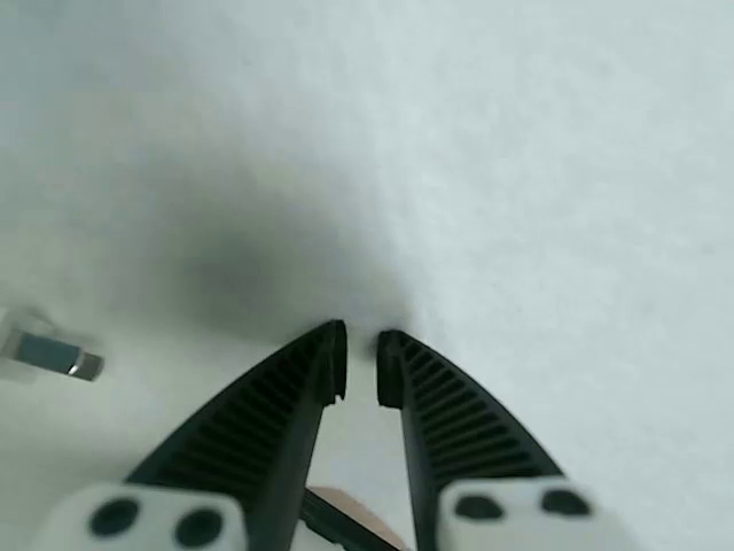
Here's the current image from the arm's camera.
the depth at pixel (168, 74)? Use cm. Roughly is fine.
9cm.

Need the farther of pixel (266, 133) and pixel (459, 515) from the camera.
Pixel (266, 133).

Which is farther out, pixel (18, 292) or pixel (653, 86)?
Pixel (18, 292).

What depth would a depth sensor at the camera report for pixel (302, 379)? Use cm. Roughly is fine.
11cm.

